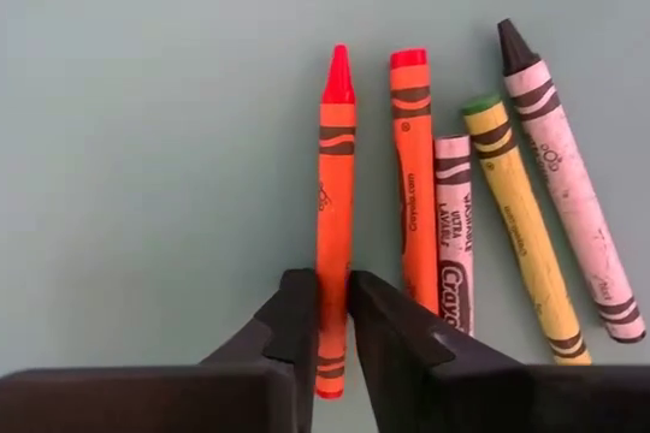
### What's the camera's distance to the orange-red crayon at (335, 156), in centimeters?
About 8.6 cm

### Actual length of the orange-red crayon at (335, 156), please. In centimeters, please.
About 8.7 cm

